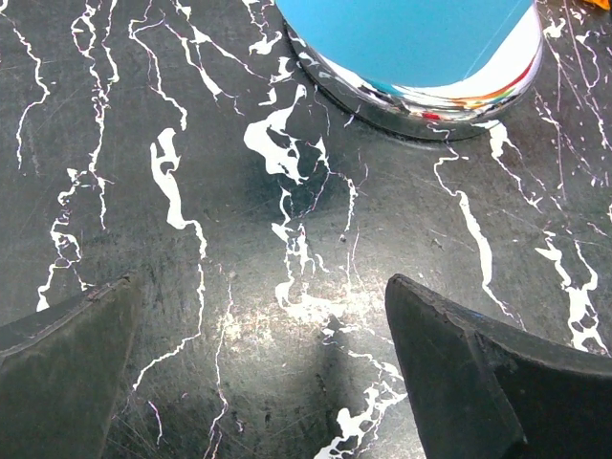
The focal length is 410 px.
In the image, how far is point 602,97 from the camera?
0.264 m

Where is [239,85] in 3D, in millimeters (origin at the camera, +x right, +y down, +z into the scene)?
(-35, -75, 213)

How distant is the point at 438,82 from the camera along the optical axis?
13.3 cm

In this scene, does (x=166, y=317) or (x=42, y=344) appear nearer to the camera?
(x=42, y=344)

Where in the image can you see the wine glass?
(406, 38)

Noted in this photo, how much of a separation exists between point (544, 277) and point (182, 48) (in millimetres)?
217

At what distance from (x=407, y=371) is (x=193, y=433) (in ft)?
0.276

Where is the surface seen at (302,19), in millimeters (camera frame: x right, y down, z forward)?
(-1, -63, 125)

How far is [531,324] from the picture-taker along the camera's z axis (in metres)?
0.199

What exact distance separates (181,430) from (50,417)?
0.255 feet

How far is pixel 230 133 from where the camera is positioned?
20.2 cm

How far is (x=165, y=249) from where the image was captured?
17.5 centimetres

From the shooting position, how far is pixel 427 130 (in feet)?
0.724

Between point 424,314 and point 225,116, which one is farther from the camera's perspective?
point 225,116

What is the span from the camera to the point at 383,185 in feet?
0.688

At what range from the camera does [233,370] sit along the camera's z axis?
16.4cm

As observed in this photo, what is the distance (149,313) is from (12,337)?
8.5cm

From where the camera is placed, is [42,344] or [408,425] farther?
[408,425]
